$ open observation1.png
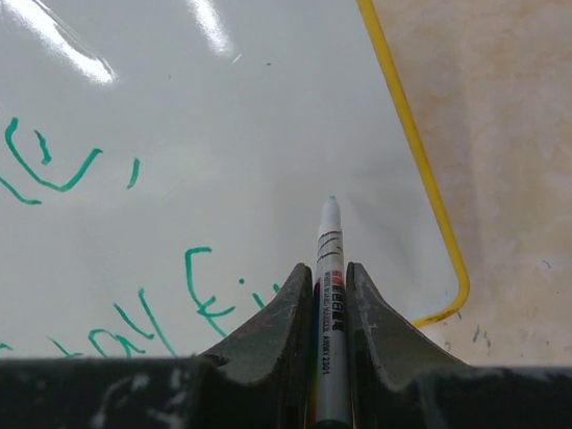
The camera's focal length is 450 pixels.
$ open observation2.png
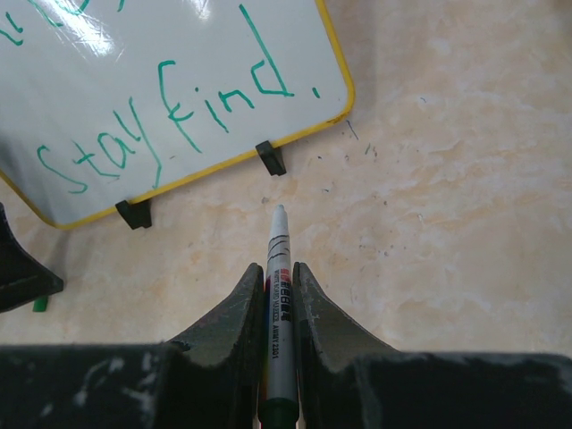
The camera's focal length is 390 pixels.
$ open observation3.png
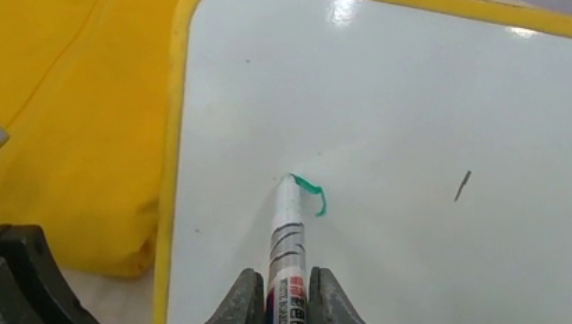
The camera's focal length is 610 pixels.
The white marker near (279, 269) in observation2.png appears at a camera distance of 14.0 cm.
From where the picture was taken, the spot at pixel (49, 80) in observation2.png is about 32.7 cm away.
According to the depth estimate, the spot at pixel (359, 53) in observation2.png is 37.9 cm from the camera.
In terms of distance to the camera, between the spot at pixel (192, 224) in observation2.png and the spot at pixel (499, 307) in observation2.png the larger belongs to the spot at pixel (192, 224) in observation2.png.
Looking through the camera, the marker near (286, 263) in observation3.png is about 14.7 cm away.
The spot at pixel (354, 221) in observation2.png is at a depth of 32.6 cm.
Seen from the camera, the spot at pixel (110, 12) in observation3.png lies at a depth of 43.9 cm.
